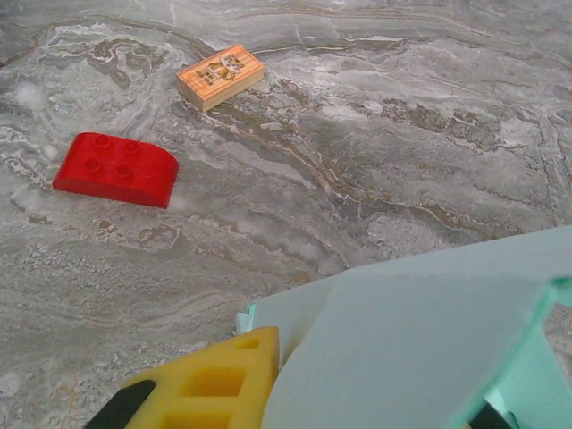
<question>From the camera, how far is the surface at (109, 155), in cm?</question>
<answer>Somewhere near 19.7 centimeters.</answer>
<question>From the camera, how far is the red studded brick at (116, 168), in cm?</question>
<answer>Somewhere near 19.2 centimeters.</answer>
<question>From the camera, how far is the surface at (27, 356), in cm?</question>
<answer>Somewhere near 16.3 centimeters.</answer>
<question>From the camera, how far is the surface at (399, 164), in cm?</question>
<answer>Somewhere near 27.2 centimeters.</answer>
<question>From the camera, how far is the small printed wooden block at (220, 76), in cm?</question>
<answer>Somewhere near 24.9 centimeters.</answer>
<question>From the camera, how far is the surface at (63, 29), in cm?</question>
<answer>Somewhere near 25.4 centimeters.</answer>
